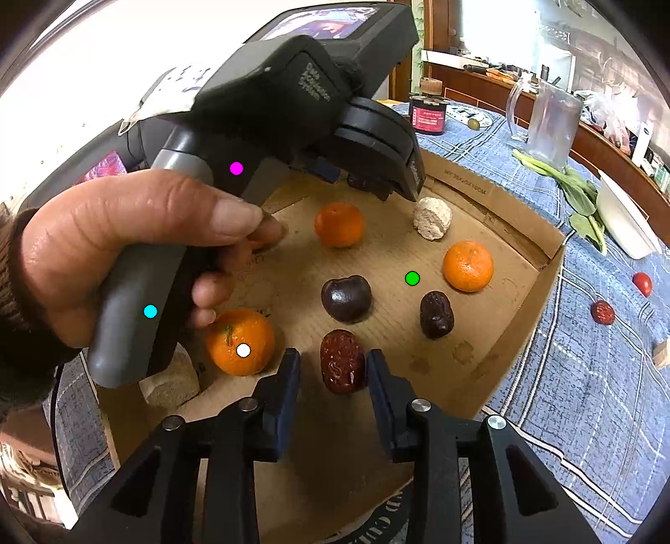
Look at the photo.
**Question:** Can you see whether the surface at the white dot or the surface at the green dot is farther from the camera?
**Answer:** surface at the green dot

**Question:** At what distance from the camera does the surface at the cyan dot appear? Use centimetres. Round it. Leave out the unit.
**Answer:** 7

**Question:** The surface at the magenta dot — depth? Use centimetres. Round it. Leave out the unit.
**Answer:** 8

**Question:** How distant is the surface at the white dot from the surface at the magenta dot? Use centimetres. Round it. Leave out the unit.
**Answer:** 8

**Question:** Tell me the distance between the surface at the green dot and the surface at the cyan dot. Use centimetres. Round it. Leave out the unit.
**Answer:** 15

